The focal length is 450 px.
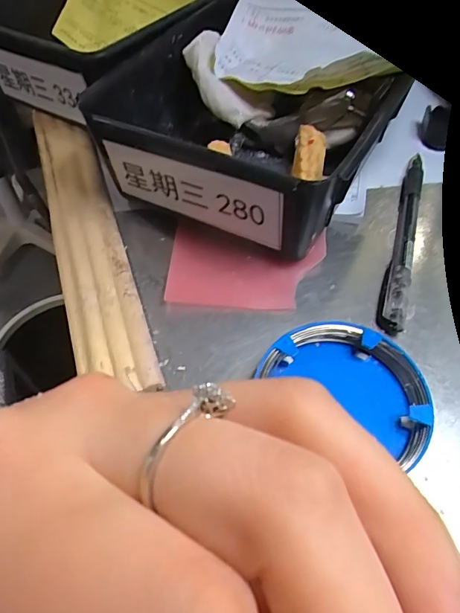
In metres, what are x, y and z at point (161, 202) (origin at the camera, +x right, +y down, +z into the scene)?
(-0.043, -0.064, 0.277)

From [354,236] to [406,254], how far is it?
3.6 centimetres

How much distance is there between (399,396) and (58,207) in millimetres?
237

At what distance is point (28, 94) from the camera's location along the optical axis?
341 mm

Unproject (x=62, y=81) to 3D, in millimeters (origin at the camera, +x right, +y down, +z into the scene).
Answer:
(-113, -152, 301)

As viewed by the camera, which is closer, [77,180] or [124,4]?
[77,180]

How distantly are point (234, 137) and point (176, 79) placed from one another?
2.27 inches

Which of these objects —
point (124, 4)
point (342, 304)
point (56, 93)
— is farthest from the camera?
point (124, 4)

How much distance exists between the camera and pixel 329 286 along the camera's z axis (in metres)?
0.258

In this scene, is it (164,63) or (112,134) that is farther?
(164,63)

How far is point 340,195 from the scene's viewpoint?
250 mm

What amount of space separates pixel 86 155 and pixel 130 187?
0.067 metres

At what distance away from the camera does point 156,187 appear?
0.267 m

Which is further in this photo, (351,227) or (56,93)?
(56,93)

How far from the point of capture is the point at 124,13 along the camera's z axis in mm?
412

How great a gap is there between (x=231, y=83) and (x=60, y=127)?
0.456 ft

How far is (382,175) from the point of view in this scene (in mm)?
314

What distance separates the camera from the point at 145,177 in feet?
0.867

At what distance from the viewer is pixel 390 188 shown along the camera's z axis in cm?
31.4

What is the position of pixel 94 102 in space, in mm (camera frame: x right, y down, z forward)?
(-82, -124, 271)

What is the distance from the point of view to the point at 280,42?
1.001 ft

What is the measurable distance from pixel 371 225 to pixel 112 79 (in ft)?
0.604

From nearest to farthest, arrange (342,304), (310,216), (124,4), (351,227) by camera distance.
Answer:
1. (310,216)
2. (342,304)
3. (351,227)
4. (124,4)
